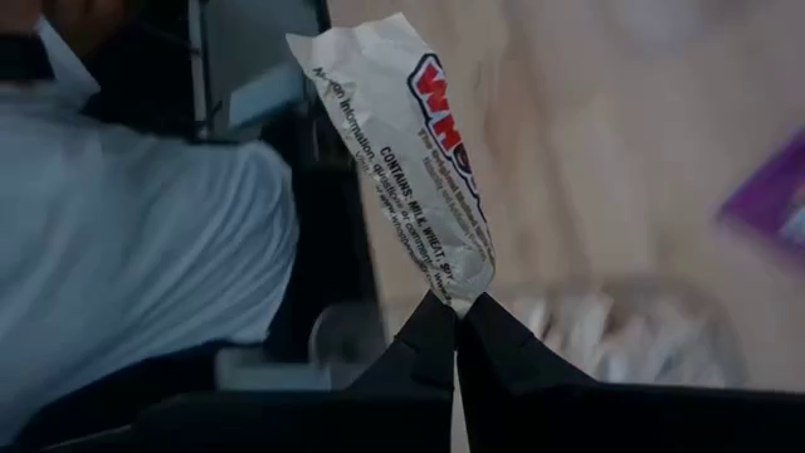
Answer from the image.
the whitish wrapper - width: 2.1 cm
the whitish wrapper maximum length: 6.2 cm
